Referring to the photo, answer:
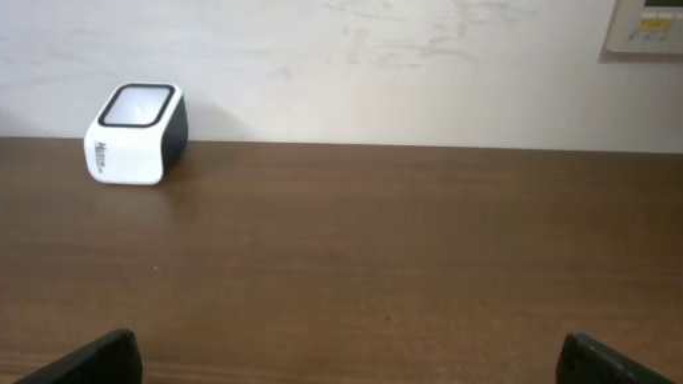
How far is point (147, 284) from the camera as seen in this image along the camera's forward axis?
14.37 inches

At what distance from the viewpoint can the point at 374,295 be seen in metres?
0.357

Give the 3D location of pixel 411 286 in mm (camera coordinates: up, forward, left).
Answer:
(-80, 368, -60)

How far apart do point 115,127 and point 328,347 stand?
366 millimetres

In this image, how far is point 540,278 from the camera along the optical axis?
38.0 cm

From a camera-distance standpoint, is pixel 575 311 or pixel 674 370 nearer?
pixel 674 370

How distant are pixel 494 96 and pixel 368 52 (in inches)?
7.35

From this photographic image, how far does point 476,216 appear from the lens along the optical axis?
0.469 m

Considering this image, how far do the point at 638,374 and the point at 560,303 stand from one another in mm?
317

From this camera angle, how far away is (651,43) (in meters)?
0.554

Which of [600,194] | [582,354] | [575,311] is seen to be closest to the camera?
[582,354]

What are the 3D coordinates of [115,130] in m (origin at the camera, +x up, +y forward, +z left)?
(0.071, 0.496, 0.258)

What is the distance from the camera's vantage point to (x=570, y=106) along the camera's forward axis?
608 millimetres

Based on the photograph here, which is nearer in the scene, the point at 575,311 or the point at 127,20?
the point at 575,311

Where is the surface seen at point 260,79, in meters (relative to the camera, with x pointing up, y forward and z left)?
(0.155, 0.597, 0.110)

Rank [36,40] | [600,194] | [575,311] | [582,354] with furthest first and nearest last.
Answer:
[36,40] > [600,194] > [575,311] > [582,354]

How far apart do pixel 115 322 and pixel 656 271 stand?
0.467 metres

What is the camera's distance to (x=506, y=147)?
0.642m

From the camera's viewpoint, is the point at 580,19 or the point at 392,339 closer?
the point at 392,339

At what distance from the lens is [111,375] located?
0.276 feet

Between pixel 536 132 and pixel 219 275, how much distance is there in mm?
494

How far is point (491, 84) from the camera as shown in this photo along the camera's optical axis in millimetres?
596

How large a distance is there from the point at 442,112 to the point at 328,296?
36.4 cm
